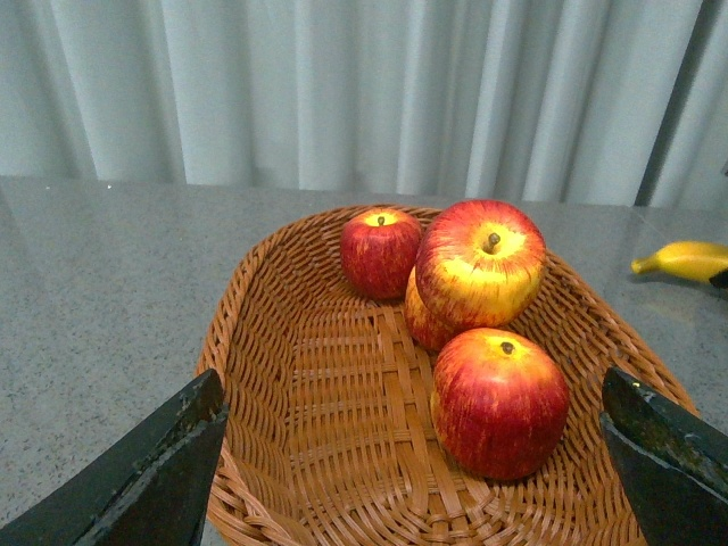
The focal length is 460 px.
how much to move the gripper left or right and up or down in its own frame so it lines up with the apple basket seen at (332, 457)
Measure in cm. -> It's 2.5 cm left and 13.6 cm down in the gripper's frame.
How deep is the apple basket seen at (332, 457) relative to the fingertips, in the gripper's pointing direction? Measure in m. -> Around 0.086 m forward.
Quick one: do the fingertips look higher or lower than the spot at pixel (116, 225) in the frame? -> In the frame, the fingertips appear lower than the spot at pixel (116, 225).
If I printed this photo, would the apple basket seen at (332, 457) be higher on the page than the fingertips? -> No.
